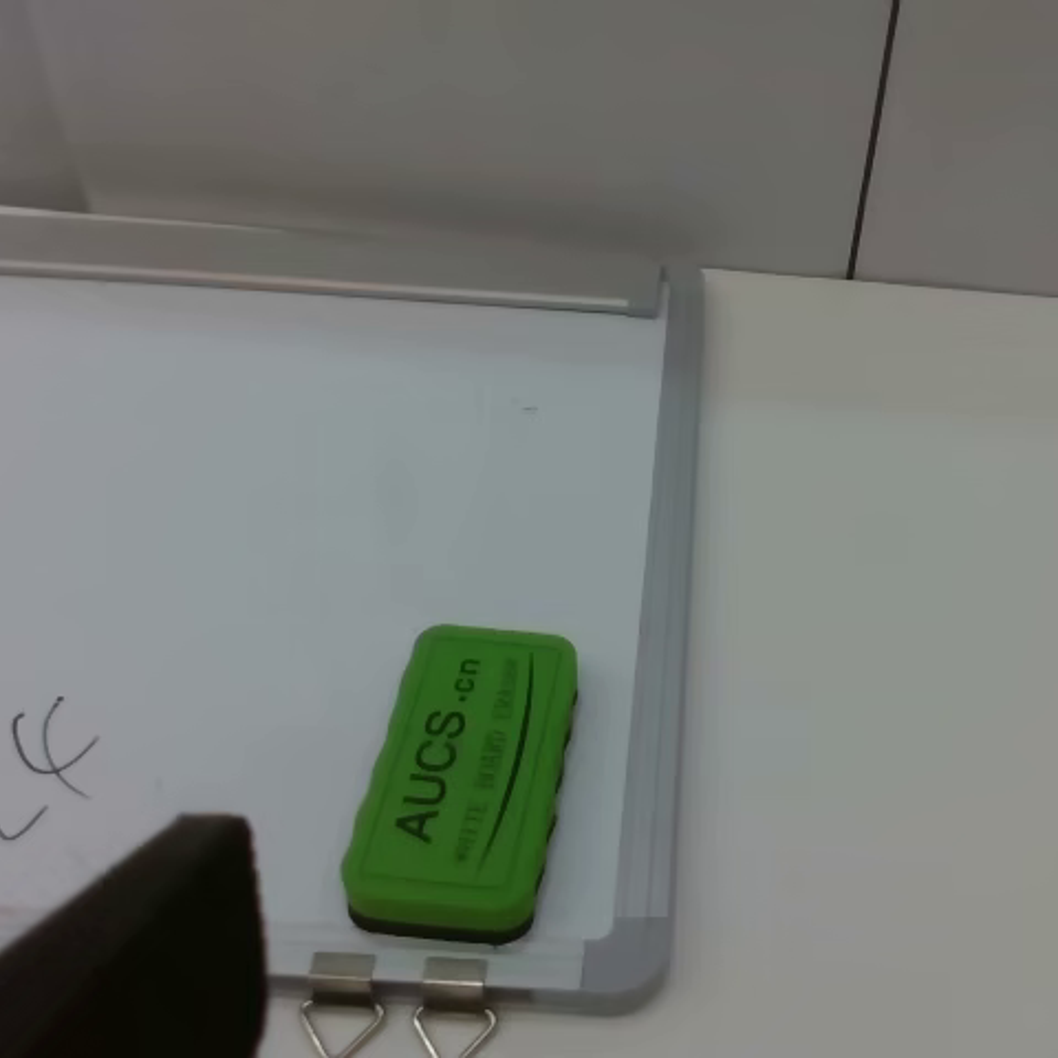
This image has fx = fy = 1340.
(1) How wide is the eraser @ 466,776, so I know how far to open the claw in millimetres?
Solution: approx. 59 mm
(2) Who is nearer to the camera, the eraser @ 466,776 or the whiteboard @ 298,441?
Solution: the eraser
